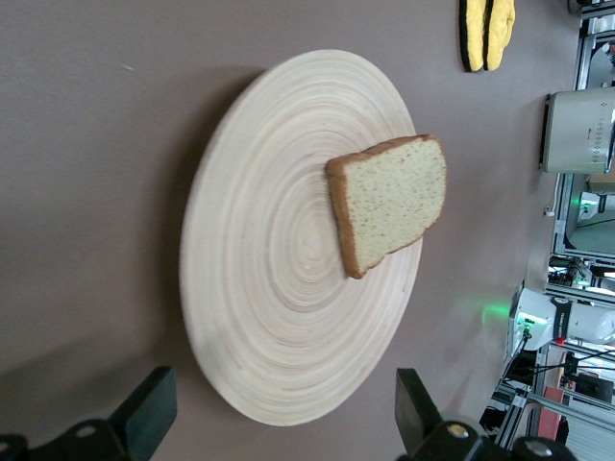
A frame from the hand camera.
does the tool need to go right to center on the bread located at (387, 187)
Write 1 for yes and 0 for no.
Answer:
1
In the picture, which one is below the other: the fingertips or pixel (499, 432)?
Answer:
pixel (499, 432)
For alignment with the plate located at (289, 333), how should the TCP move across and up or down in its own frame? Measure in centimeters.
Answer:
0.7 centimeters to the left, then 3.2 centimeters down
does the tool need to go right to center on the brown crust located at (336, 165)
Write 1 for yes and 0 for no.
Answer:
1
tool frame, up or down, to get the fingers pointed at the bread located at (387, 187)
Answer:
up
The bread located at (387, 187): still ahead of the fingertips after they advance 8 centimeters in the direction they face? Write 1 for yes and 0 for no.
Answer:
1
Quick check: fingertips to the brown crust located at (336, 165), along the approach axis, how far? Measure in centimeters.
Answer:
approximately 15.7 centimeters
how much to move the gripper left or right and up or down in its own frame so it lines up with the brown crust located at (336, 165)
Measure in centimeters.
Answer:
3.2 centimeters to the right, then 10.7 centimeters up
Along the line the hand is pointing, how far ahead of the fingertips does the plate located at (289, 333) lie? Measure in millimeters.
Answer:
approximately 140 millimeters
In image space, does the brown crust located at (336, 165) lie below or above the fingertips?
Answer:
above
